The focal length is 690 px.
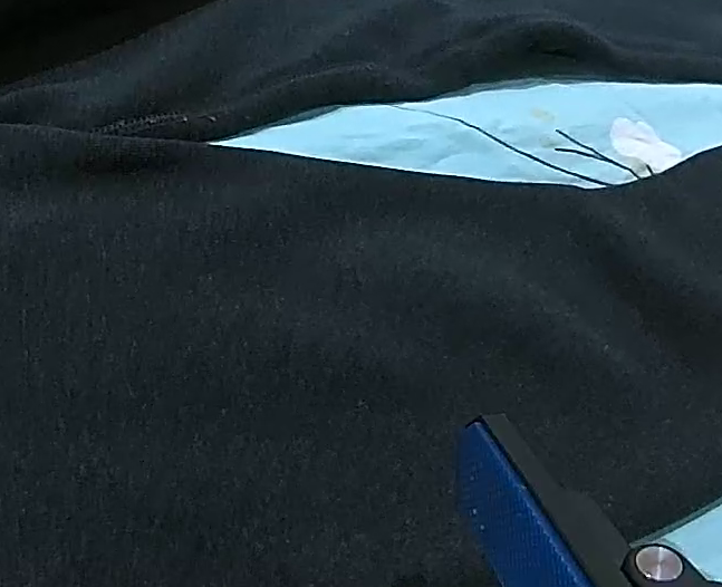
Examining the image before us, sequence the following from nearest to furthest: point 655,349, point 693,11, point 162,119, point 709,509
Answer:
point 709,509
point 655,349
point 162,119
point 693,11

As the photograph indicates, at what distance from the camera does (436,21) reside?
0.296 meters

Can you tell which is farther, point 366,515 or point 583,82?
point 583,82

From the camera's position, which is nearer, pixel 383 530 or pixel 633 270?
pixel 383 530

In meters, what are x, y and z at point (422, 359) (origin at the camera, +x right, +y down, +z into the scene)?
(0.016, 0.017, 0.180)

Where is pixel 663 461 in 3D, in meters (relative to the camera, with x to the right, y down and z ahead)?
(0.086, 0.047, 0.175)

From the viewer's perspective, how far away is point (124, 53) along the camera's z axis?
0.244 metres

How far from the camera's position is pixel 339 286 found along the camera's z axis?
7.46 inches

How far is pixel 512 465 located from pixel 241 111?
0.175 metres

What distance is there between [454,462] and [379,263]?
0.063 m

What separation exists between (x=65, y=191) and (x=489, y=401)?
5.26 inches

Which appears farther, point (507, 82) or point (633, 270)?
point (507, 82)

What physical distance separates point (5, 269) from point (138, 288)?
0.037 m

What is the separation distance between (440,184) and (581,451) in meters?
0.101

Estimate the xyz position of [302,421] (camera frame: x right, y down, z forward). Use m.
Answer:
(-0.013, 0.030, 0.161)

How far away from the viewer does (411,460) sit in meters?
0.161

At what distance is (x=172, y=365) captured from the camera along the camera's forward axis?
0.162 m

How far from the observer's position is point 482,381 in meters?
0.180

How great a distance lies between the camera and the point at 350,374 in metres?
0.172

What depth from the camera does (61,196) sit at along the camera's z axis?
7.28 inches

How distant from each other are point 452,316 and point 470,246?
0.030m

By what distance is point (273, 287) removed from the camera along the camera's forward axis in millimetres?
184

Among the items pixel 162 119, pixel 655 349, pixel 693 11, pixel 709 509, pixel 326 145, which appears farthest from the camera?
pixel 693 11
